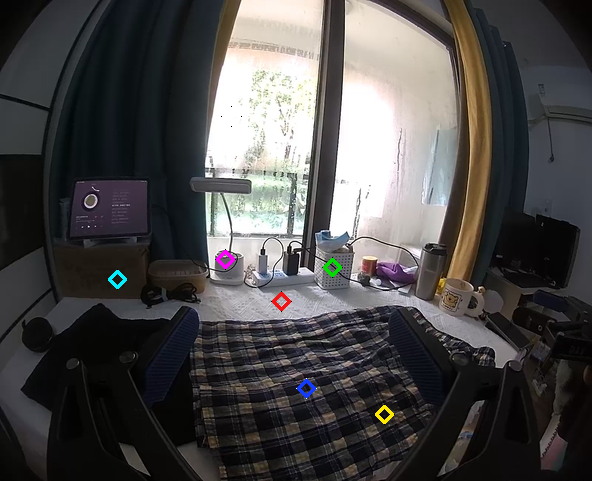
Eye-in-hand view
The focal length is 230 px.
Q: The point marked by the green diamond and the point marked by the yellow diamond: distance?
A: 0.466 m
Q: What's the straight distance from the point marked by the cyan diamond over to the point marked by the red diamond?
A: 0.431 m
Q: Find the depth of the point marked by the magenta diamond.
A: 0.672 m
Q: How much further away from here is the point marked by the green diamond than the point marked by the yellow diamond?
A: 0.434 m
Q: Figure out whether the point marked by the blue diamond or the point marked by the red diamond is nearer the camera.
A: the point marked by the blue diamond
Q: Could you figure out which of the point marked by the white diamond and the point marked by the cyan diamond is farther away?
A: the point marked by the white diamond
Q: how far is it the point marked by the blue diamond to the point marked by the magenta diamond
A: 0.487 m
